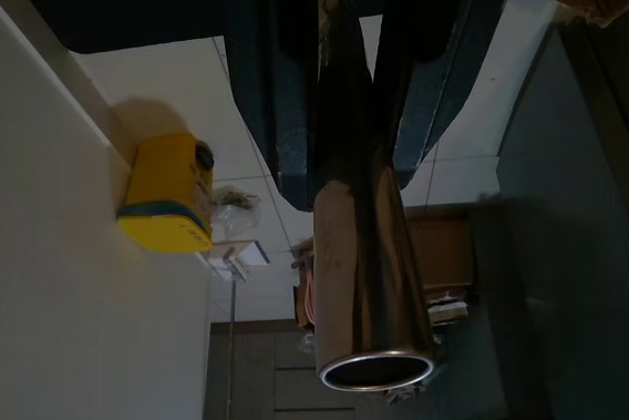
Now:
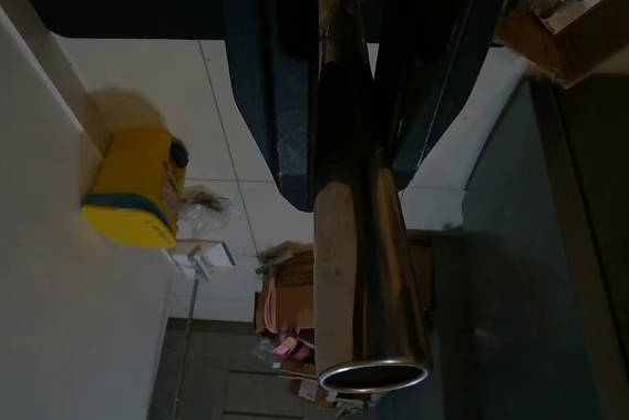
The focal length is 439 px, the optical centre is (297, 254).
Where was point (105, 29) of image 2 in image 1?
[121, 40]
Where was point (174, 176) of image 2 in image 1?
[202, 179]
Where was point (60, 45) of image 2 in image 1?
[79, 63]
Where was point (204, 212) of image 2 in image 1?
[234, 212]
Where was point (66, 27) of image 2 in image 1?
[84, 43]
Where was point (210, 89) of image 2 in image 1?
[229, 86]
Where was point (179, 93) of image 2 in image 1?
[199, 94]
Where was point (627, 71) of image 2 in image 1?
out of view
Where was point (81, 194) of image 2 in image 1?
[115, 206]
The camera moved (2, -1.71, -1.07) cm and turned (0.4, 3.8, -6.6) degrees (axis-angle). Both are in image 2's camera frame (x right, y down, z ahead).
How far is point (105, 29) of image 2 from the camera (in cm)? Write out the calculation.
Match in image 1: (121, 40)
Lens distortion: small
Corrected for the turn = (121, 40) rotated by (-0.4, -3.8, 6.6) degrees = (114, 17)
Shift in y = 17 − 29 = -12 px
Pixels from centre = 17 − 254 = -237 px
Depth = (focal length × move down − pixels from centre × move ahead) / shift = (439 × (-1.71) − (-237) × (-1.07)) / (-12) = (-750.69 − 253.59) / (-12) = -1004.28 / (-12) = 83.7 cm
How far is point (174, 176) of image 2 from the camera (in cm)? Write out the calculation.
Match in image 1: (202, 179)
Lens distortion: small
Corrected for the turn = (202, 179) rotated by (-0.4, -3.8, 6.6) degrees = (181, 169)
Shift in x = 181 − 174 = 7 px, too small to triangulate
Depth by eye ≈ 109.3 cm
